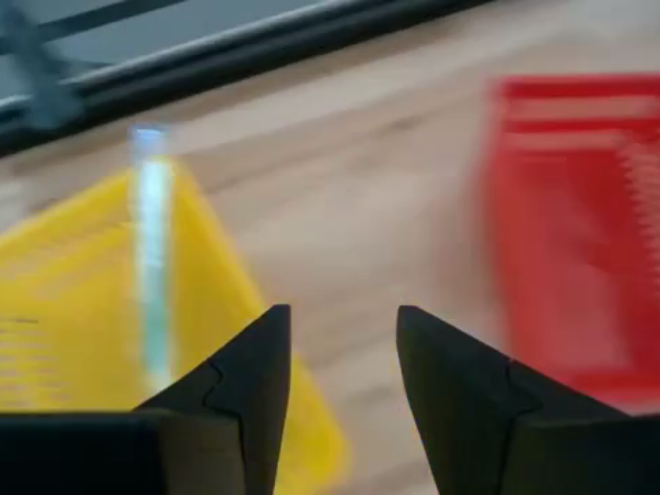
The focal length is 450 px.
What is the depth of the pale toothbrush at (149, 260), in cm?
19.5
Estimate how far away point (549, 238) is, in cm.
24.3
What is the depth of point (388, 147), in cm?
26.3
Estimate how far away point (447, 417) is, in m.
0.077
